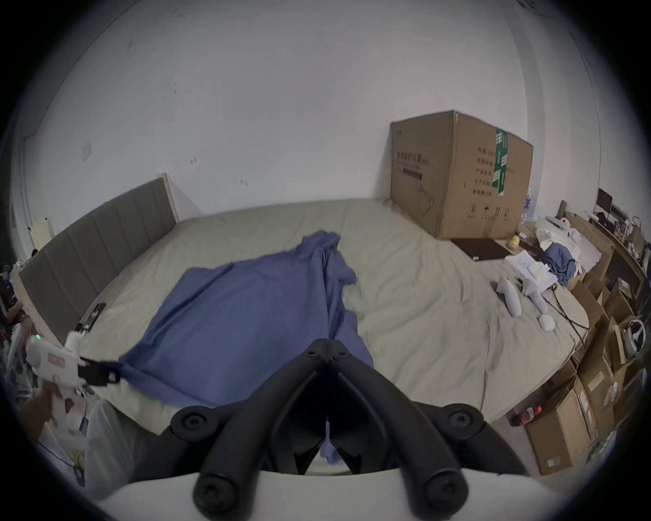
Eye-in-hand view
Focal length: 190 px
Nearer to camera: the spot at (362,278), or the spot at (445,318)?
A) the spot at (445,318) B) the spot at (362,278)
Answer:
A)
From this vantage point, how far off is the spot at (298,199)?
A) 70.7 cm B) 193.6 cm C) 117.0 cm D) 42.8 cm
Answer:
C)
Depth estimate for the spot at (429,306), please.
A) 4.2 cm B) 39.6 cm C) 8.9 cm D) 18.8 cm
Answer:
B)
